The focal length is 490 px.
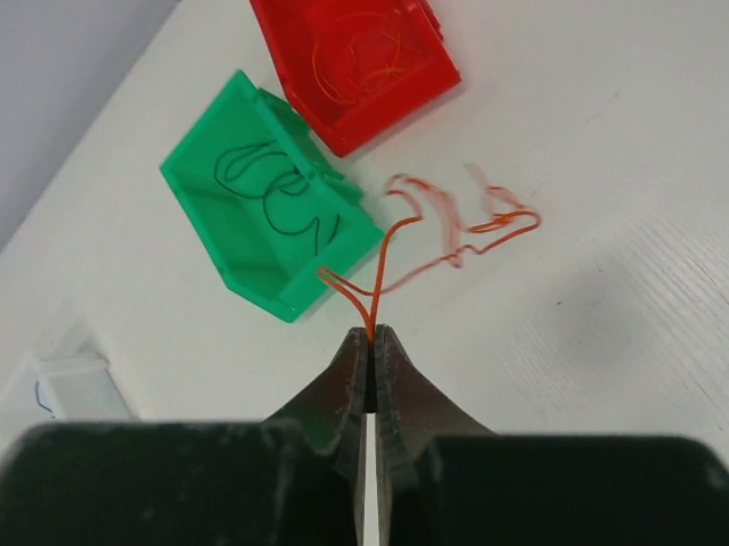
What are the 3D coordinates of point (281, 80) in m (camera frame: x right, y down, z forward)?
(-0.065, -0.153, 0.392)

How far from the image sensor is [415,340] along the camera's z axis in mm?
415

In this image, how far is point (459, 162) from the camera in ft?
1.33

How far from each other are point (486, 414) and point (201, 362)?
30.8 centimetres

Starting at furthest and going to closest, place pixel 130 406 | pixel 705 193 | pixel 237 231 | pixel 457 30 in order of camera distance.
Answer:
pixel 130 406 → pixel 237 231 → pixel 457 30 → pixel 705 193

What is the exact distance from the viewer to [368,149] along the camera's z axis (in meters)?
0.44

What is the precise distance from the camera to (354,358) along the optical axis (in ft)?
0.37

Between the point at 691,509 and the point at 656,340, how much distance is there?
0.35m

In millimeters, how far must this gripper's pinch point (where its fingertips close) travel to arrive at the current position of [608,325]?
263

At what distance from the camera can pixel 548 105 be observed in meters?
0.37

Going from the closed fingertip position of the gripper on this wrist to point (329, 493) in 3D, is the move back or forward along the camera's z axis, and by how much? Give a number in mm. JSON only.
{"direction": "back", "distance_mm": 101}

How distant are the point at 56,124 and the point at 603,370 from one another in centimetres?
67.5

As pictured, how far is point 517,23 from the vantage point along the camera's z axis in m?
0.39

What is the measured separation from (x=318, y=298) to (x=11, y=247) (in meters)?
0.52

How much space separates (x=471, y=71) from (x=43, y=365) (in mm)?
523

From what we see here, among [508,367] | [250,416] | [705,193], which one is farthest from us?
[250,416]

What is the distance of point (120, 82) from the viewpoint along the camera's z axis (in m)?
0.62

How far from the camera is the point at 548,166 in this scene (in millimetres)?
371

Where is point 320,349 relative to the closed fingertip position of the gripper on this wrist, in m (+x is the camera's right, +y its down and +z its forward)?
(-0.043, 0.052, 0.309)

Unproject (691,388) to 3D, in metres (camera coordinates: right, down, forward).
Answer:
(0.220, 0.078, 0.321)

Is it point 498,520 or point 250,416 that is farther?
point 250,416

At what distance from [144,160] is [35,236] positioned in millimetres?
227

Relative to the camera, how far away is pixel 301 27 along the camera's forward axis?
45.9 centimetres

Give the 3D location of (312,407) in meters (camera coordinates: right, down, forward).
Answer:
(-0.009, 0.023, 0.085)

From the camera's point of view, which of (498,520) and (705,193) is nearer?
(498,520)

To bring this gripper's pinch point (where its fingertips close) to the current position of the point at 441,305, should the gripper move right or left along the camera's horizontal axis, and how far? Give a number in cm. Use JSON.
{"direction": "right", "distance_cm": 6.2}

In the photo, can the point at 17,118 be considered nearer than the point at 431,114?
No
